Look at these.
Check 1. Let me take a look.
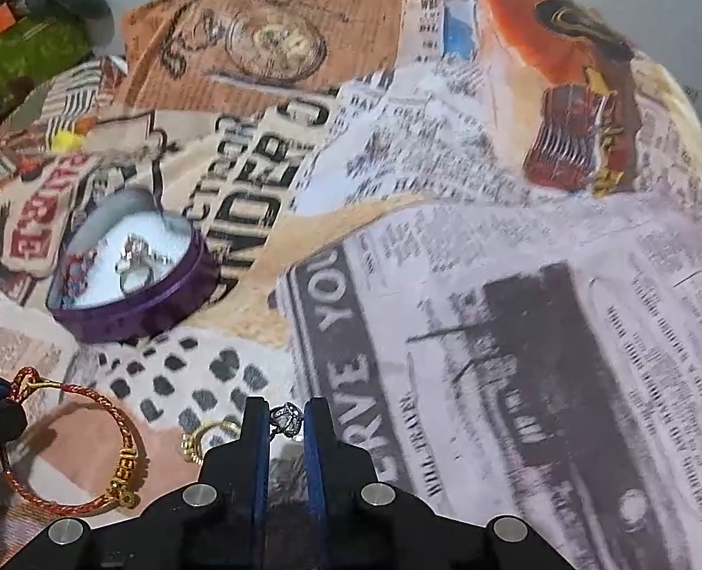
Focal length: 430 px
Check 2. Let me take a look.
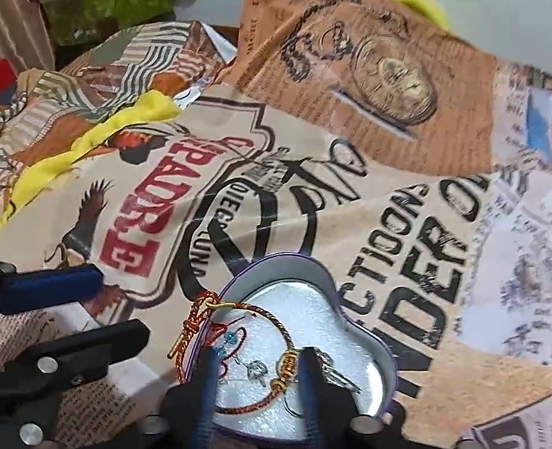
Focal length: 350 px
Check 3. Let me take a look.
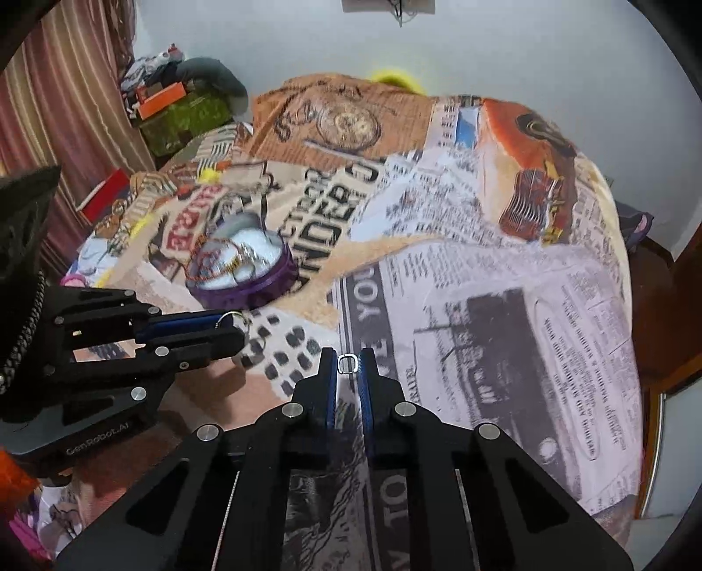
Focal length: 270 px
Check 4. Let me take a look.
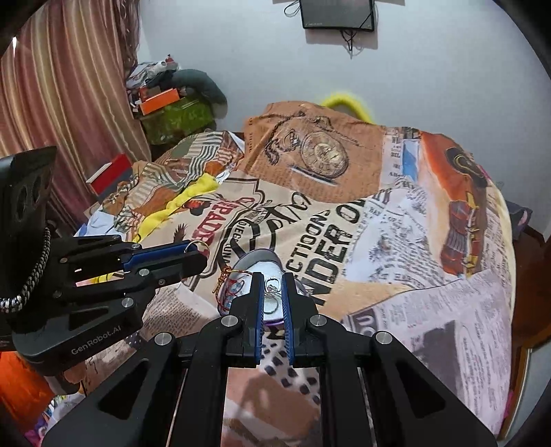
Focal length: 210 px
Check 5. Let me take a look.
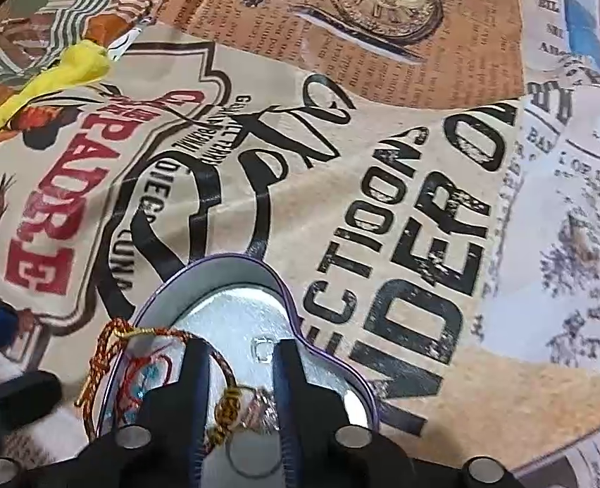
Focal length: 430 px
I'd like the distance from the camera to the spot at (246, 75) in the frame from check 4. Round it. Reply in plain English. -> The depth is 48 in.
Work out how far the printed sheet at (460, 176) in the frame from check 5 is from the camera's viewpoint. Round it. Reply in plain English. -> Estimated at 8 in.
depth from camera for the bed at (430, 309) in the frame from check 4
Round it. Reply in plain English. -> That's 7 in.
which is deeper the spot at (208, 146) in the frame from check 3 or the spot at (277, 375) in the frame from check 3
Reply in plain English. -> The spot at (208, 146) in the frame from check 3 is the farther one.
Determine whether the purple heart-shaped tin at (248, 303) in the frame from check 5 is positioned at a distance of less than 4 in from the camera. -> no
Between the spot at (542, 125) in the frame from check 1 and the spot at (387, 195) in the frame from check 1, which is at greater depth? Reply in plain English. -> The farther one is the spot at (542, 125) in the frame from check 1.
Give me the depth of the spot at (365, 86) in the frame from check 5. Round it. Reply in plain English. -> The camera is 14 in from the spot at (365, 86) in the frame from check 5.
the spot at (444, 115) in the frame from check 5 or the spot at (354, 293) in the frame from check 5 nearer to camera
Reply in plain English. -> Pretty sure it's the spot at (354, 293) in the frame from check 5.
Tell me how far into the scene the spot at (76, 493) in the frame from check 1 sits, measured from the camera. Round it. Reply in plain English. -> 5 in from the camera.
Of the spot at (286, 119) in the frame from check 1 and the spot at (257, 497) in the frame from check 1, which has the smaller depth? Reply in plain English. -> Should be the spot at (257, 497) in the frame from check 1.
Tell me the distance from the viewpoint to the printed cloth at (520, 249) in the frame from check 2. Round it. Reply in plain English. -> 9 in, roughly.
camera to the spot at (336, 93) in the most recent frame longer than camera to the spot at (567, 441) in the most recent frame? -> yes
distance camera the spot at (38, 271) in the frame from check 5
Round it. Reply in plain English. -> Maybe 8 in.
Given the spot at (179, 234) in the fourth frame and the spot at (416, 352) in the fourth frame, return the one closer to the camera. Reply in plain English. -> Closer: the spot at (416, 352) in the fourth frame
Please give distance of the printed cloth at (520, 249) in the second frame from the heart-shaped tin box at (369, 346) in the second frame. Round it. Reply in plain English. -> Looks like 6 in.
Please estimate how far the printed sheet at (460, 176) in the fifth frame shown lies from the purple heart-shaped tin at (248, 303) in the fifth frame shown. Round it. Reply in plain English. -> Looks like 5 in.
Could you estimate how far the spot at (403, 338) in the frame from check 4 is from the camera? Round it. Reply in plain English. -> I'd estimate 6 in.
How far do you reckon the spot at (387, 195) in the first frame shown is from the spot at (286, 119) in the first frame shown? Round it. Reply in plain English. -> Roughly 5 in in a straight line.
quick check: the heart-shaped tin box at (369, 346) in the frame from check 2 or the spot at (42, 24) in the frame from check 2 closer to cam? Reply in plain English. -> The heart-shaped tin box at (369, 346) in the frame from check 2 is closer to the camera.
